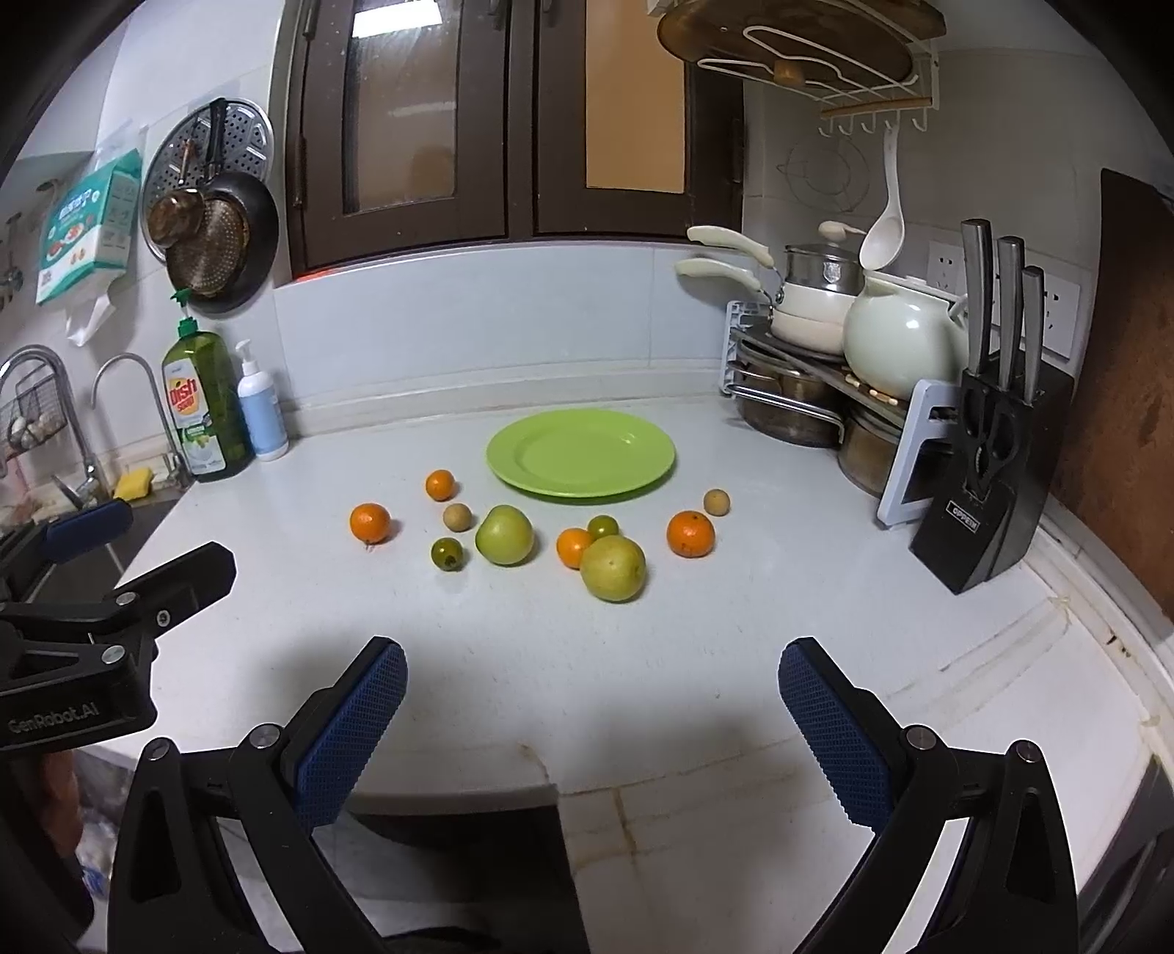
If the image were rotated 90 degrees counterclockwise, would the knife block at pixel column 972, row 534 be below or above the smaller orange at pixel column 690, row 534?
1. below
2. above
2. above
If the aim is to nudge the yellow-green round fruit at pixel column 613, row 568 so it ends up nearer the knife block at pixel column 972, row 534, should the gripper contact the yellow-green round fruit at pixel column 613, row 568 on its left or right side from the camera's perspective?
1. right
2. left
2. left
